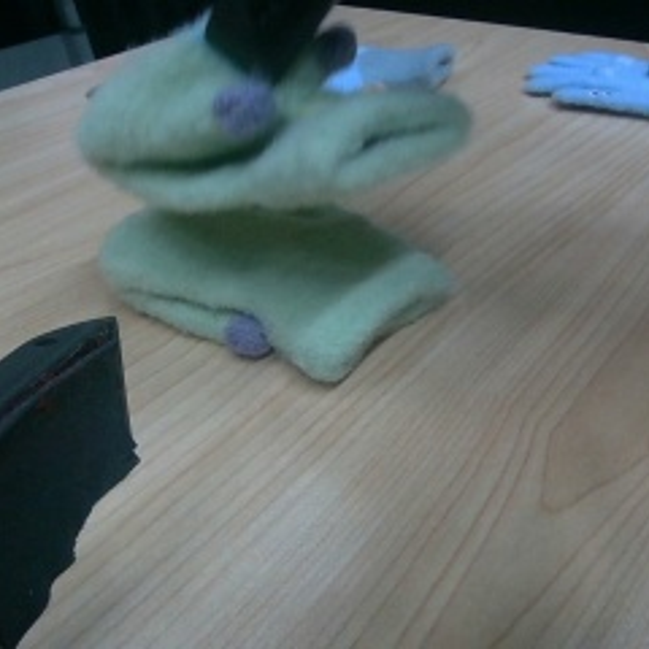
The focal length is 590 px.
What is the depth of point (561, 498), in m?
0.141
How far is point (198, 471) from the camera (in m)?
0.155
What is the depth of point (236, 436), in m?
0.163
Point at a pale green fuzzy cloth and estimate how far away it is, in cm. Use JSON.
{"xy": [239, 244], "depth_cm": 19.6}
